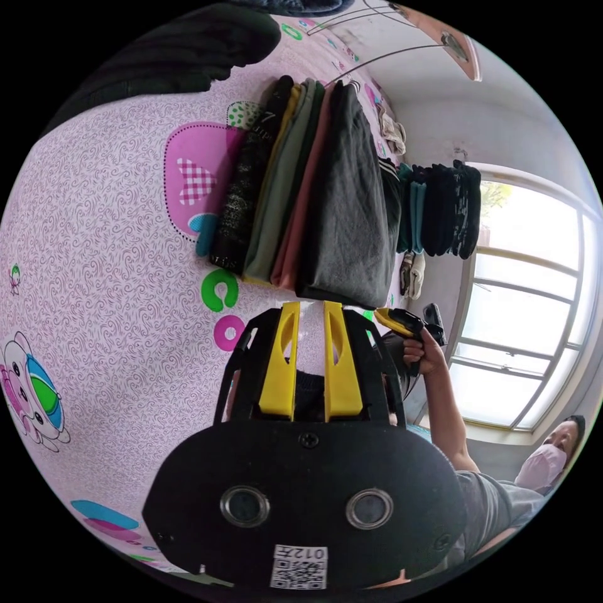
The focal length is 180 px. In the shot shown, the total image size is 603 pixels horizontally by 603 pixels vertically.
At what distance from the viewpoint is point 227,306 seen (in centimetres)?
18.6

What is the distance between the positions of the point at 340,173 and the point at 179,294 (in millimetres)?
210

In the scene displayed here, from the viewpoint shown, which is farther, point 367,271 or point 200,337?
point 367,271

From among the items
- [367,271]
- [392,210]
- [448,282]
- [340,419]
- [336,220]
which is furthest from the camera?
[448,282]

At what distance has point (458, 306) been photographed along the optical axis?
1229 millimetres

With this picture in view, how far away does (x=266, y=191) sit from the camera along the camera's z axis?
0.553 ft

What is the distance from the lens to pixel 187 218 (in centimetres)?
13.6

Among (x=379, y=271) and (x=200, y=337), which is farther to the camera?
(x=379, y=271)

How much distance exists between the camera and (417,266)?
98.2 cm

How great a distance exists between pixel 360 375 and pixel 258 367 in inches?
1.83

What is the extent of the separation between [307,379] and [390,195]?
43.6 centimetres

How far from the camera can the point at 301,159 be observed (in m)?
0.17

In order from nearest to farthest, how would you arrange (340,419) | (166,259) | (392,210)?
(340,419) < (166,259) < (392,210)

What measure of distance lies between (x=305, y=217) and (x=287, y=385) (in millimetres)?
162

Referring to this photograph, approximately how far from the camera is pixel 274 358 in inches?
3.21

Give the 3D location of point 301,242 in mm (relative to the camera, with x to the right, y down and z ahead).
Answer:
(-2, -66, 173)

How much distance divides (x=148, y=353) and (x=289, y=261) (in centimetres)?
16.4

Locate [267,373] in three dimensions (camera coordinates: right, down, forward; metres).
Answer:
(-0.016, 0.030, 0.075)

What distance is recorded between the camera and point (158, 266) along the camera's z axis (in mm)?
124

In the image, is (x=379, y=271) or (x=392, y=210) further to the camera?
(x=392, y=210)

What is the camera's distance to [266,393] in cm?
6.7

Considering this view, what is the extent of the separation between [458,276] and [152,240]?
1.79 meters

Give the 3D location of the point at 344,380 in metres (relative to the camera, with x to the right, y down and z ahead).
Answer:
(0.018, 0.032, 0.071)
